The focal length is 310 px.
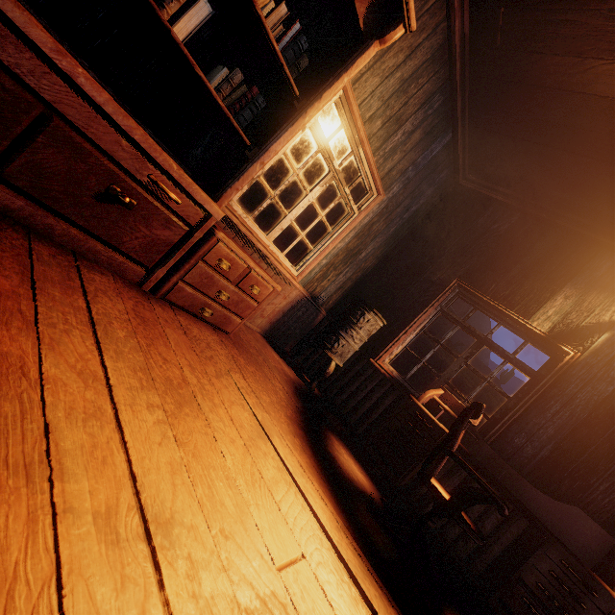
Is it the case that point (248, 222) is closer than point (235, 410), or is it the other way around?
point (235, 410)

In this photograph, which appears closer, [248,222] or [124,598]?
[124,598]

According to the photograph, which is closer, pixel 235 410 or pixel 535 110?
pixel 235 410

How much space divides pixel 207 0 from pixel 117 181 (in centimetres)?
136

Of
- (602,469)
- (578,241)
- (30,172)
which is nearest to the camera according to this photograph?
(30,172)

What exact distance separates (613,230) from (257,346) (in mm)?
4430

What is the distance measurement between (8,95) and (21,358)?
3.96ft

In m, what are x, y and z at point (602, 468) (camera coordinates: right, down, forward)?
(2.83, 1.54, 2.94)

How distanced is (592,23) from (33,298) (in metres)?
4.23

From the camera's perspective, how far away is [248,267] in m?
2.63

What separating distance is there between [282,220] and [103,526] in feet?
9.90

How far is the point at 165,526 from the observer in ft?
3.01

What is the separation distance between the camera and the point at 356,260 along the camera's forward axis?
461cm

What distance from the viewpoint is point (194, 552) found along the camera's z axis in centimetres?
93

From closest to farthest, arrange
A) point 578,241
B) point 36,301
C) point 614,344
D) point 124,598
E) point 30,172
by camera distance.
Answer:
point 124,598, point 36,301, point 30,172, point 614,344, point 578,241

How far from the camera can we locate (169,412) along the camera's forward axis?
1351 mm

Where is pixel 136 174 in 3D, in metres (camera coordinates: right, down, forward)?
(-0.99, -0.78, 1.79)

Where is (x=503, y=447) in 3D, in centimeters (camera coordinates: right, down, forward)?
(212, 151, 333)

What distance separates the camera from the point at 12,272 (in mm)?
1260

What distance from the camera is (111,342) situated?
1421 mm

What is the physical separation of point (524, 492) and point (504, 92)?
4204 mm

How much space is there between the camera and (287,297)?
13.5 ft

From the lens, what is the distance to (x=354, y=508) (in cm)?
210
